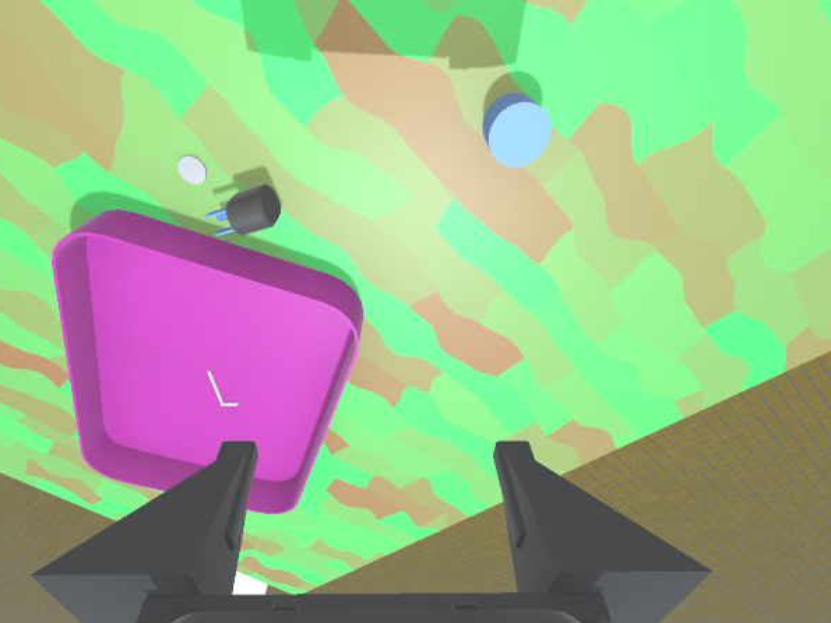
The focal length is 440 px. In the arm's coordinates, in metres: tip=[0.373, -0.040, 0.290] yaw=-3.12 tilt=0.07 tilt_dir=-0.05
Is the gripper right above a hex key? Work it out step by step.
Hex key: at (218, 391)
Where the gripper would land: (397, 196)
Offset right in the image: about -0.163 m
Offset up in the image: about -0.189 m
Image right, in the arm's axes = (cos(yaw), sin(yaw)) = (cos(-3.12), sin(-3.12)) = (-1.000, -0.022)
Image up, in the arm's axes = (-sin(yaw), cos(yaw)) = (0.022, -1.000)
Move = offset right * image right + offset up * image up = -0.163 * (-1.000, -0.022) + (-0.189) * (0.022, -1.000) = (0.159, 0.193) m
New position = tip + move = (0.373, -0.040) + (0.159, 0.193) = (0.532, 0.153) m
Length of the move = sqrt(0.159^2 + 0.193^2) = 0.250 m
Lined up (within 0.02 m)? 0.250 >= 0.02, so no
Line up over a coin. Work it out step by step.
Coin: at (192, 169)
Where the gripper would land: (397, 196)
Offset right in the image: about -0.136 m
Offset up in the image: about 0.015 m
Image right, in the arm's axes = (cos(yaw), sin(yaw)) = (cos(-3.12), sin(-3.12)) = (-1.000, -0.022)
Image up, in the arm's axes = (-sin(yaw), cos(yaw)) = (0.022, -1.000)
Move = offset right * image right + offset up * image up = -0.136 * (-1.000, -0.022) + 0.015 * (0.022, -1.000) = (0.136, -0.012) m
New position = tip + move = (0.373, -0.040) + (0.136, -0.012) = (0.509, -0.052) m
Length of the move = sqrt(0.136^2 + (-0.012)^2) = 0.137 m
Lined up to begin with (within 0.02 m)? 0.137 >= 0.02, so no
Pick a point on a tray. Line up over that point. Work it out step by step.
Tray: at (187, 331)
Where the gripper would land: (397, 196)
Offset right in the image: about -0.175 m
Offset up in the image: about -0.120 m
Image right, in the arm's axes = (cos(yaw), sin(yaw)) = (cos(-3.12), sin(-3.12)) = (-1.000, -0.022)
Image up, in the arm's axes = (-sin(yaw), cos(yaw)) = (0.022, -1.000)
Move = offset right * image right + offset up * image up = -0.175 * (-1.000, -0.022) + (-0.120) * (0.022, -1.000) = (0.172, 0.124) m
New position = tip + move = (0.373, -0.040) + (0.172, 0.124) = (0.545, 0.084) m
Length of the move = sqrt(0.172^2 + 0.124^2) = 0.212 m
Lined up to begin with (within 0.02 m)? 0.212 >= 0.02, so no
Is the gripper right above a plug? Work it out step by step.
Plug: at (249, 211)
Where the gripper would land: (397, 196)
Offset right in the image: about -0.091 m
Offset up in the image: about 0.000 m
Image right, in the arm's axes = (cos(yaw), sin(yaw)) = (cos(-3.12), sin(-3.12)) = (-1.000, -0.022)
Image up, in the arm's axes = (-sin(yaw), cos(yaw)) = (0.022, -1.000)
Move = offset right * image right + offset up * image up = -0.091 * (-1.000, -0.022) + 0.000 * (0.022, -1.000) = (0.091, 0.002) m
New position = tip + move = (0.373, -0.040) + (0.091, 0.002) = (0.464, -0.038) m
Length of the move = sqrt(0.091^2 + 0.002^2) = 0.091 m
Lined up (within 0.02 m)? 0.091 >= 0.02, so no
